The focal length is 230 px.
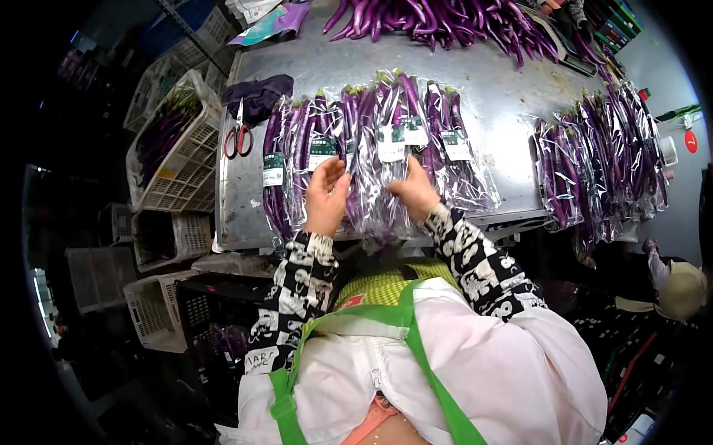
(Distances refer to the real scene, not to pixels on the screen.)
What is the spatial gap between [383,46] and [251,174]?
1.874ft

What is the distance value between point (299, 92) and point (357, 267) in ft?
3.292

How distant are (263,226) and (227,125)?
347 millimetres

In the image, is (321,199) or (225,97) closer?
(321,199)

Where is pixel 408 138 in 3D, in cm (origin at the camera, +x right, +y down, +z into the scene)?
(8.7, -18.7, 48.1)

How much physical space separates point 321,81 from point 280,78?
0.122 m

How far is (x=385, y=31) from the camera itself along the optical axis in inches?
22.02

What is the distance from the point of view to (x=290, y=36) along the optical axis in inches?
23.73

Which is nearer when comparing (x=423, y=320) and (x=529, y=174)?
(x=423, y=320)

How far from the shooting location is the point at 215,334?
70.4 centimetres

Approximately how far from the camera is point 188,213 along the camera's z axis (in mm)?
1082

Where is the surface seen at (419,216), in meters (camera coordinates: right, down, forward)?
(0.086, -0.010, 0.388)

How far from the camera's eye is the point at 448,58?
56.9 centimetres

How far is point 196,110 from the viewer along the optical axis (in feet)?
2.465

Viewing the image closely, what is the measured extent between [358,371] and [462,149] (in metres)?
0.492

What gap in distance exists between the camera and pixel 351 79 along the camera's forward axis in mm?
560

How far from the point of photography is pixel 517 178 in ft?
1.776

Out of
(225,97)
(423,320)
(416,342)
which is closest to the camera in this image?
(416,342)

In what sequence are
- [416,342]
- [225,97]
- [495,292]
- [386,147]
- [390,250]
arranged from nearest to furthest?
1. [416,342]
2. [495,292]
3. [386,147]
4. [225,97]
5. [390,250]

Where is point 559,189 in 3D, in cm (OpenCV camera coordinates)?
(56.7, -9.8, 49.9)

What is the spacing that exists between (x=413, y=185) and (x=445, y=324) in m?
0.235

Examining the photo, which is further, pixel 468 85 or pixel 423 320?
pixel 468 85

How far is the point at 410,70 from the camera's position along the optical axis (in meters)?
0.554
